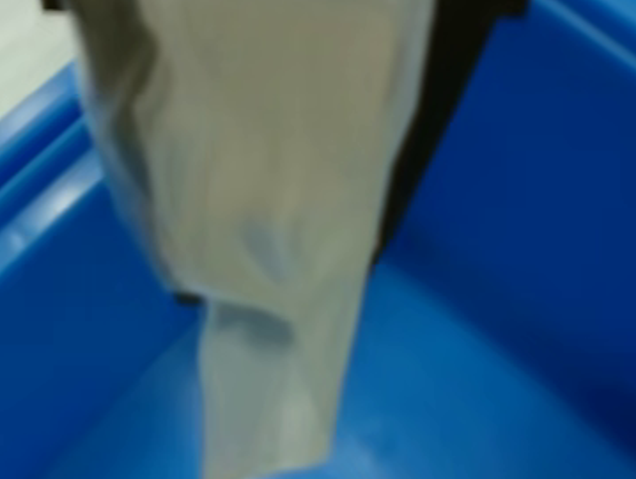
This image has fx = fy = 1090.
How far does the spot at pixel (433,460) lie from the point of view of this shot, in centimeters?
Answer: In camera coordinates, the spot at pixel (433,460) has a depth of 32 centimeters.
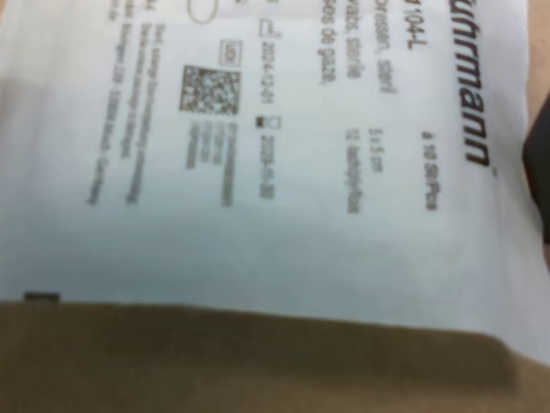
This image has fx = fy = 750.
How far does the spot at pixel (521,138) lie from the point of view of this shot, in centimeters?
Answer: In camera coordinates, the spot at pixel (521,138) has a depth of 12 centimeters.
